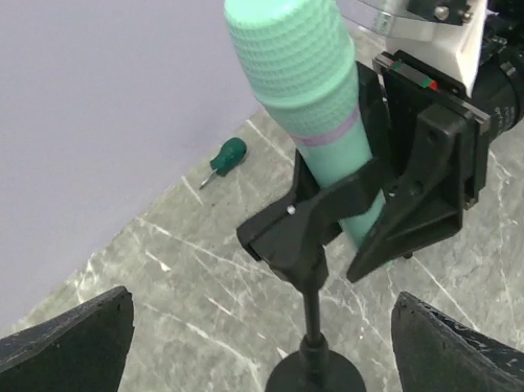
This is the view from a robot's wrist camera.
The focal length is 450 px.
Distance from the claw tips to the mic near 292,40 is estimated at 4 in.
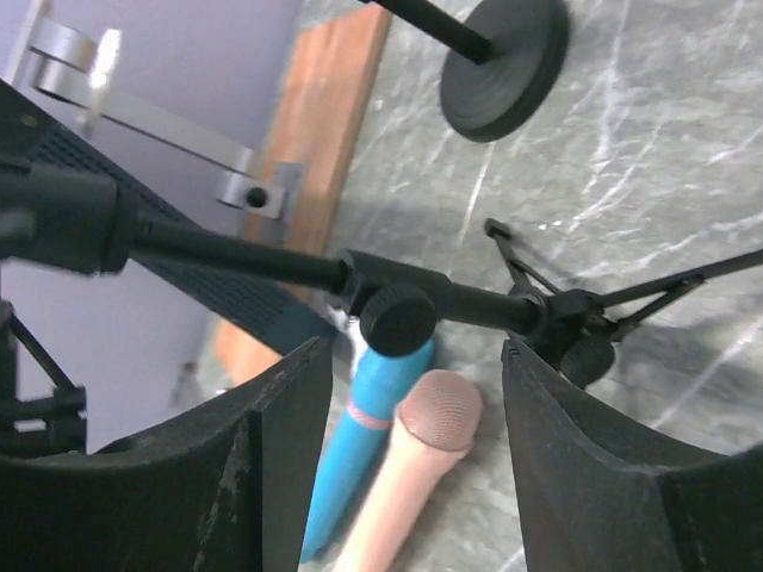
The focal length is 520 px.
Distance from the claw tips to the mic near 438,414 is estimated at 6 in.
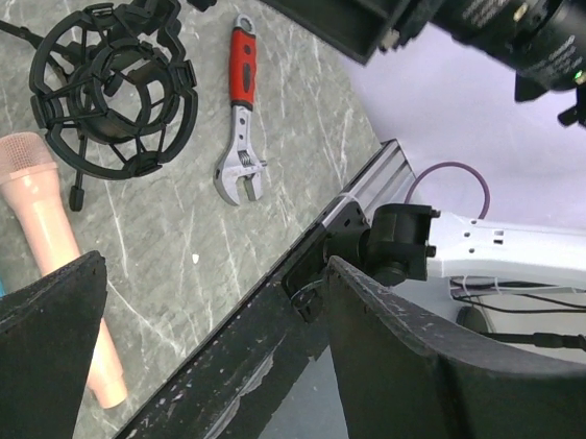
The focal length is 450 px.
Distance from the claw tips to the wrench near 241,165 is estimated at 15 in.
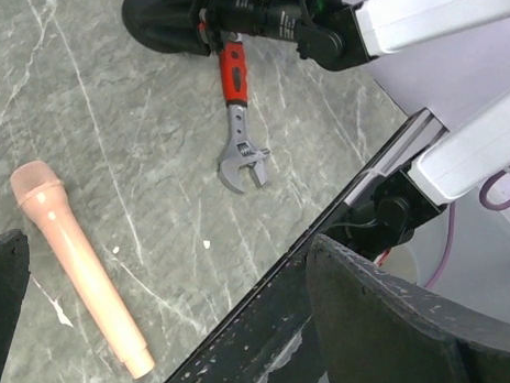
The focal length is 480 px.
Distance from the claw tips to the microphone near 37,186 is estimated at 13 in.
